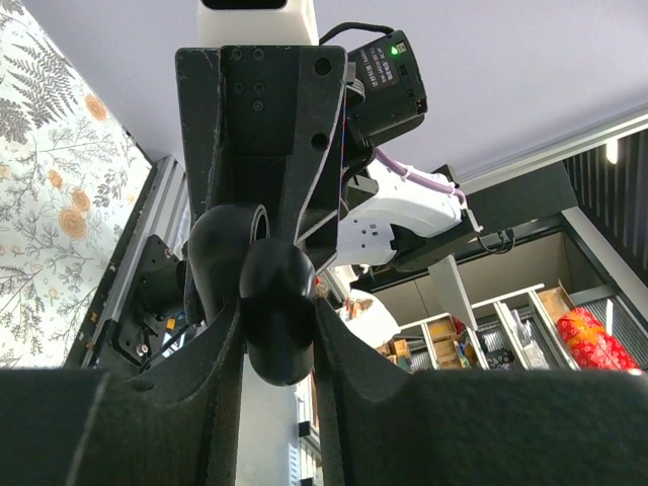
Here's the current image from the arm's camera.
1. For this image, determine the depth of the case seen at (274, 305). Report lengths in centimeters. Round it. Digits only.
13
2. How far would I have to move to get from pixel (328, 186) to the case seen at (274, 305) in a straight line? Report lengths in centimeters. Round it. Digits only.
10
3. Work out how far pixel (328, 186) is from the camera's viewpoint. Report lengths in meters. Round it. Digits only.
0.22
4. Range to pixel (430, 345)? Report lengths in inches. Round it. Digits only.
164
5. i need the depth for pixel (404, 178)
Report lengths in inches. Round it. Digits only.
17
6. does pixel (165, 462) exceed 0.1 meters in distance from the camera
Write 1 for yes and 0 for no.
0
